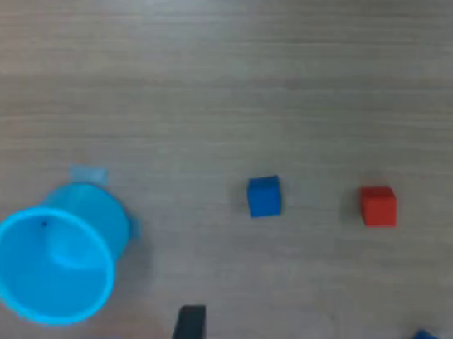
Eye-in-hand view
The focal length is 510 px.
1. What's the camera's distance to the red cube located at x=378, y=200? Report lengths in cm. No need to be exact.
Around 42 cm
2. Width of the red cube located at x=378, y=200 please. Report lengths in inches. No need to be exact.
Around 1 in
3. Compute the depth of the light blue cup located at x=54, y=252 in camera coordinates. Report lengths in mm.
Around 461 mm
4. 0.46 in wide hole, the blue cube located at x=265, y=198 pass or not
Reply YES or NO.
NO
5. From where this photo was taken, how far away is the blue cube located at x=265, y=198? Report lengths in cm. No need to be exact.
Around 42 cm
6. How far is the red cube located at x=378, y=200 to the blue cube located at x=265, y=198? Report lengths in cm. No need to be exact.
Around 9 cm
